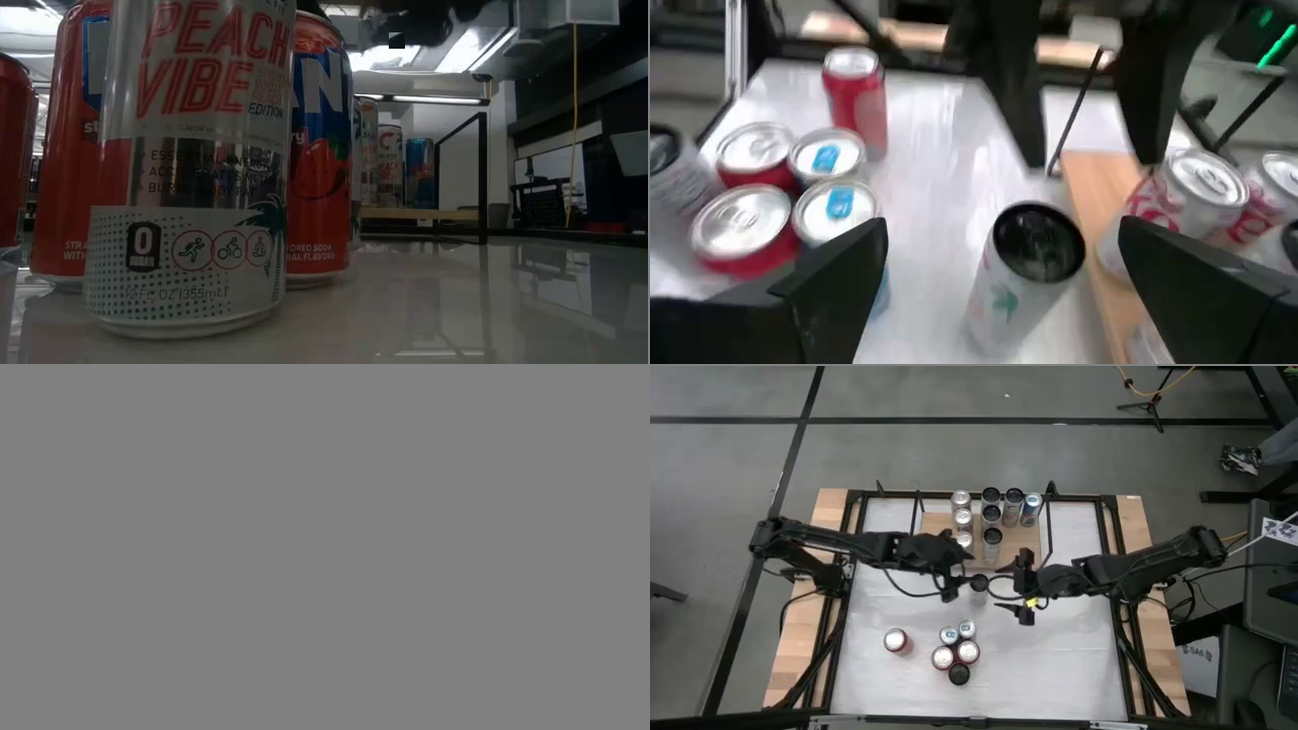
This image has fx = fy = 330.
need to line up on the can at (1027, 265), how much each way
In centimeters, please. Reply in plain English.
Getting the TCP in line with the can at (1027, 265) takes 1.9 centimetres to the right and 4.7 centimetres down.
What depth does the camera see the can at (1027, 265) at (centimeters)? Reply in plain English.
In camera coordinates, the can at (1027, 265) has a depth of 17.4 centimetres.
